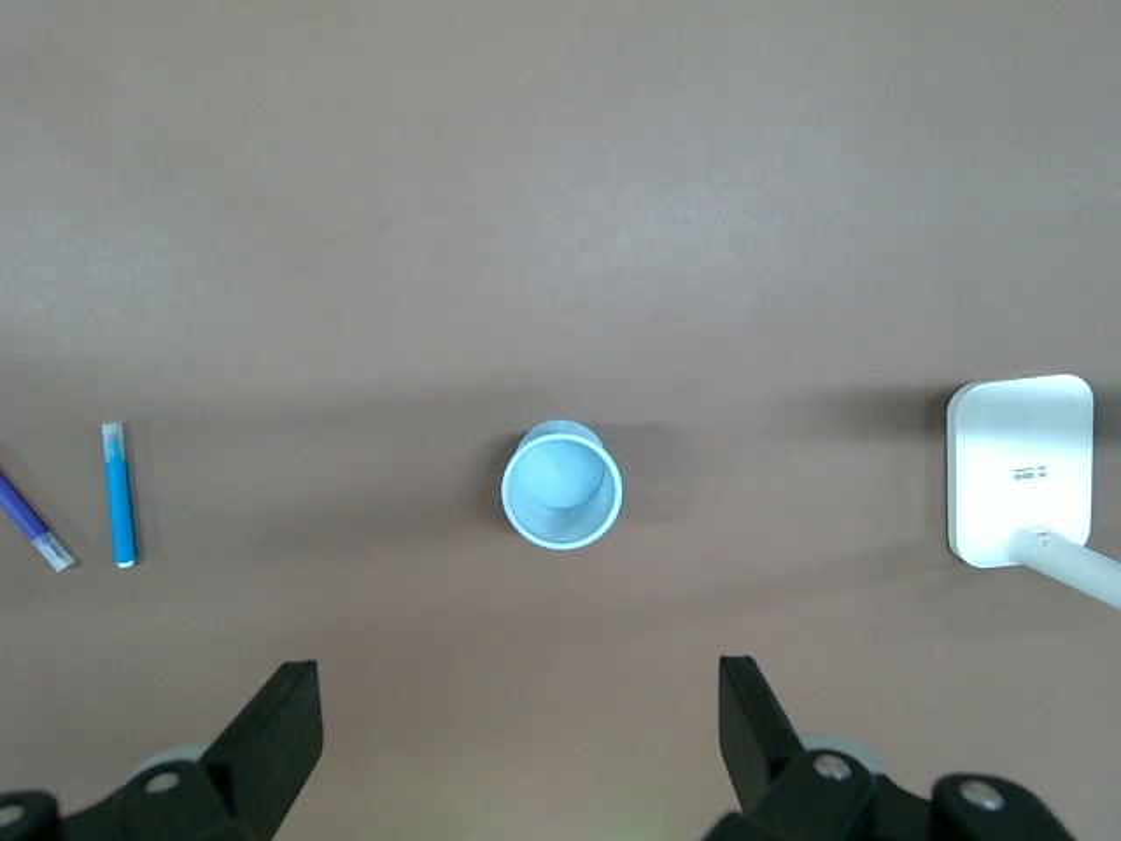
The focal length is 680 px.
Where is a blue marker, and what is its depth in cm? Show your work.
Location: (118, 494)
Endpoints: (112, 422), (127, 566)
Apparent size = √((127 − 112)² + (566 − 422)²) = 145 px
Real size ≈ 13.1 cm
Depth = focal length × real size / apparent size = 680 × 13.1 / 145 = 61.4 cm
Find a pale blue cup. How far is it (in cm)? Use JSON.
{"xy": [561, 484], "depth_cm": 59.4}
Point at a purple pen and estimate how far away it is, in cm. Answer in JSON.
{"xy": [32, 521], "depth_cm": 60.2}
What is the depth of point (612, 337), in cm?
58.3
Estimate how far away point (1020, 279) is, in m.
0.575
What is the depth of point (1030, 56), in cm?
54.4
